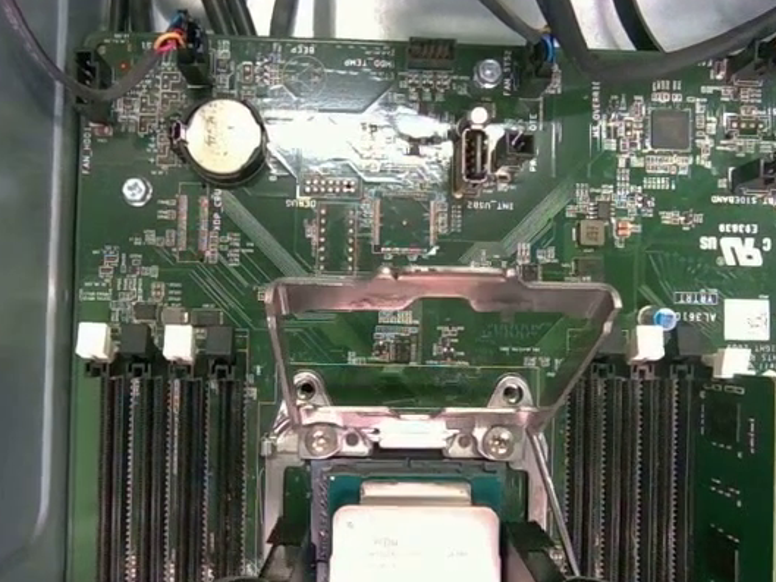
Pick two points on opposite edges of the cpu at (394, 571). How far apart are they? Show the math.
Real size ~ 3.9 cm
Edges: (329, 571), (500, 571)
Size in pixels = 500 - 329 = 171 px
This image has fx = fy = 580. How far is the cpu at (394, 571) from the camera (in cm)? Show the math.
Distance from the camera = focal length * real size / size in pixels = 580 * 3.9 / 171 = 13.2 cm
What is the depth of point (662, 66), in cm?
15.7
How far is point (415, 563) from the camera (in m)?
0.131
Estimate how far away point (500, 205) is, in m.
0.161
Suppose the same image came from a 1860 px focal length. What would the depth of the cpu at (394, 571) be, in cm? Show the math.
Distance from the camera = focal length * real size / size in pixels = 1860 * 3.9 / 171 = 42.4 cm
